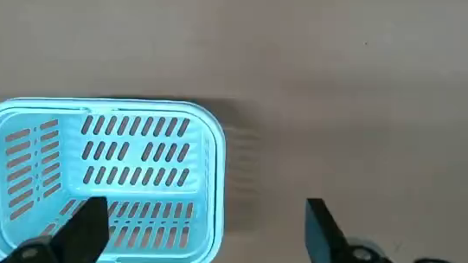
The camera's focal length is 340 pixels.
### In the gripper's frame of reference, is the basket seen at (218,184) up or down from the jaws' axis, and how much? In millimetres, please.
100 mm down

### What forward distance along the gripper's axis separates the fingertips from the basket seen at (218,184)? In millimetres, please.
about 267 mm

